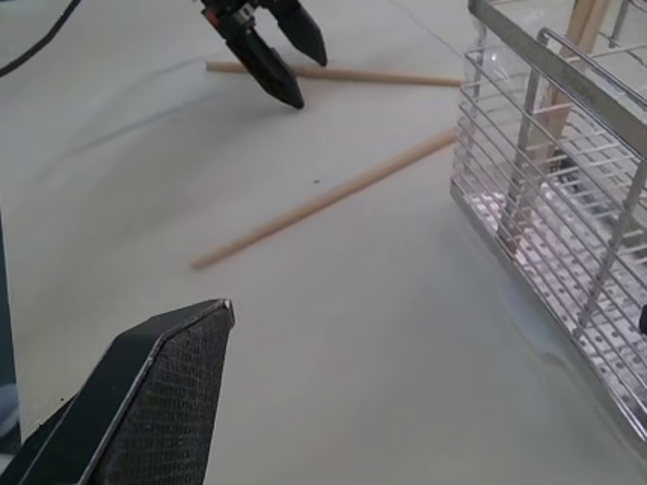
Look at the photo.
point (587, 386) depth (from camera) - 11.1 in.
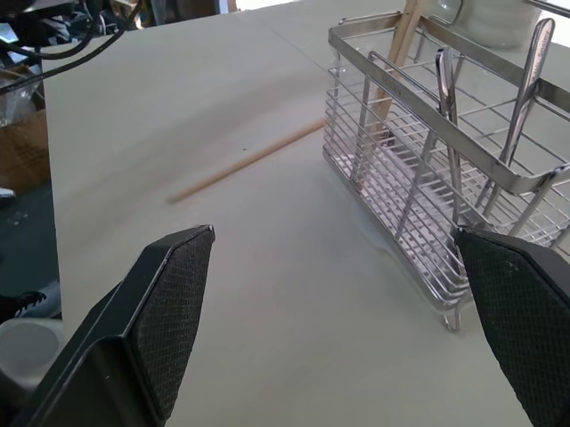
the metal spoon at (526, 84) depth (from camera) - 7.8 in.
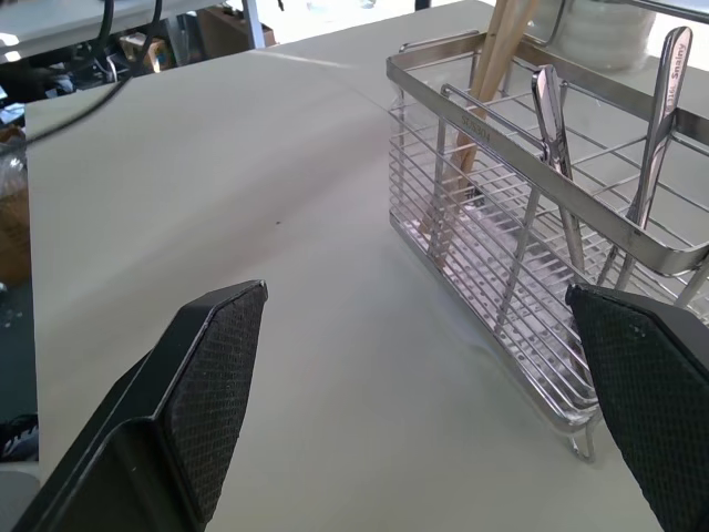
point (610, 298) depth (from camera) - 3.4 in.
